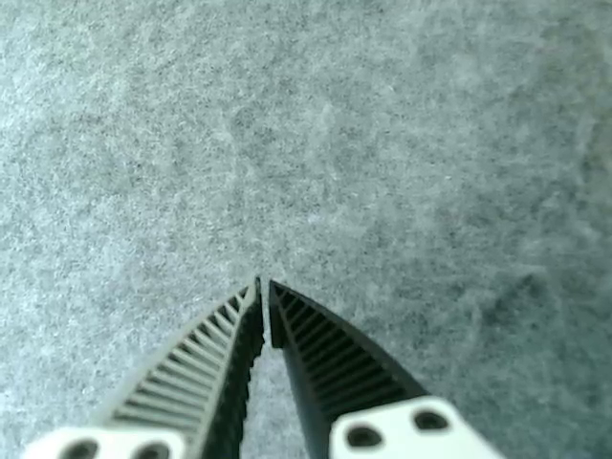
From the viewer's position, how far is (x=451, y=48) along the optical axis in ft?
0.49

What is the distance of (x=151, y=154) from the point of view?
0.17 meters

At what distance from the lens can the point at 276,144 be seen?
0.521 ft

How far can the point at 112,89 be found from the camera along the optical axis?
0.17m

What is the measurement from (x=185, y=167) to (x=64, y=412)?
105 millimetres

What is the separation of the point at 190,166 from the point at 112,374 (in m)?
0.08

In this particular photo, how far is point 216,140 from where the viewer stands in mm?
164

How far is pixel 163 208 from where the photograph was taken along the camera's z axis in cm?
16.6

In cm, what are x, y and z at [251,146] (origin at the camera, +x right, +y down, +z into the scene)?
(-1.7, -3.0, 16.1)

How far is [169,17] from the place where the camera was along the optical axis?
0.562 ft

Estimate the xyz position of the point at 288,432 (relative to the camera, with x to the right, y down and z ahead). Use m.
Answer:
(-0.003, 0.069, 0.146)

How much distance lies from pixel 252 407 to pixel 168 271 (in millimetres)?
58

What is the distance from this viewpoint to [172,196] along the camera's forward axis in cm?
16.6

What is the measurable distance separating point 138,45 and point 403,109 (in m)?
0.11

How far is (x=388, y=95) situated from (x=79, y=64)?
0.410ft

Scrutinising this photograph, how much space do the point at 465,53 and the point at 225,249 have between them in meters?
0.11

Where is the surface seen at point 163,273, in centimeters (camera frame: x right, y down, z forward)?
(-5.0, 1.8, 16.4)

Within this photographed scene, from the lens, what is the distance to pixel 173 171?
16.7cm
